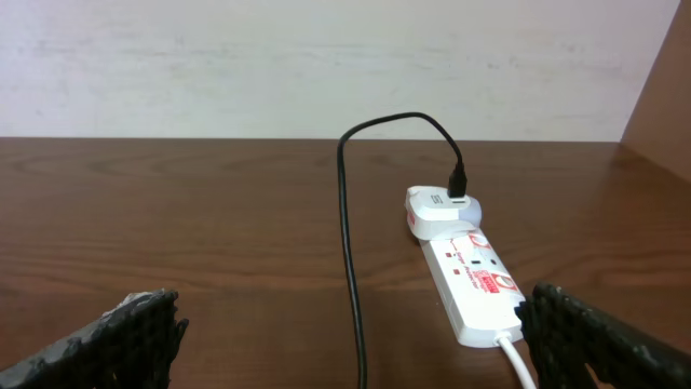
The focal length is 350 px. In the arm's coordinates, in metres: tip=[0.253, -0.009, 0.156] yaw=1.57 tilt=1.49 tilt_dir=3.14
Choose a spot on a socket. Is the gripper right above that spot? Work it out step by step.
Socket: pixel (474, 275)
Spot straight below the gripper: below the image
Offset right in the image ≈ 0.117 m
Offset up in the image ≈ 0.169 m
Image right, in the arm's axes = (cos(yaw), sin(yaw)) = (cos(1.57), sin(1.57)) = (0.001, 1.000)
Image up, in the arm's axes = (-sin(yaw), cos(yaw)) = (-1.000, 0.001)
Move = offset right × image right + offset up × image up = 0.117 × (0.001, 1.000) + 0.169 × (-1.000, 0.001) = (-0.169, 0.117) m
Goal = tip + move = (0.253, -0.009) + (-0.169, 0.117) = (0.084, 0.108) m
Length of the move = √((-0.169)² + 0.117²) = 0.206 m
Lined up (within 0.02 m)? 0.206 ≥ 0.02, so no
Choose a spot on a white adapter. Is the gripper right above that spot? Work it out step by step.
White adapter: pixel (443, 211)
Spot straight below the gripper: below the image
Offset right in the image ≈ 0.097 m
Offset up in the image ≈ 0.219 m
Image right, in the arm's axes = (cos(yaw), sin(yaw)) = (cos(1.57), sin(1.57)) = (0.001, 1.000)
Image up, in the arm's axes = (-sin(yaw), cos(yaw)) = (-1.000, 0.001)
Move = offset right × image right + offset up × image up = 0.097 × (0.001, 1.000) + 0.219 × (-1.000, 0.001) = (-0.219, 0.097) m
Goal = tip + move = (0.253, -0.009) + (-0.219, 0.097) = (0.034, 0.088) m
Length of the move = √((-0.219)² + 0.097²) = 0.240 m
Lined up (within 0.02 m)? 0.240 ≥ 0.02, so no
